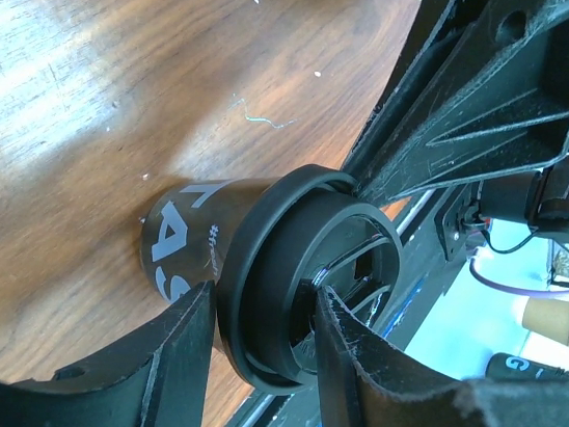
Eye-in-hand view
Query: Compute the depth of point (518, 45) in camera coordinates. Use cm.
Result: approximately 11.2 cm
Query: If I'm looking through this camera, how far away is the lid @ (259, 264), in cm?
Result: approximately 13.0 cm
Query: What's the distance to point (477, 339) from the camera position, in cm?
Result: approximately 61.0 cm
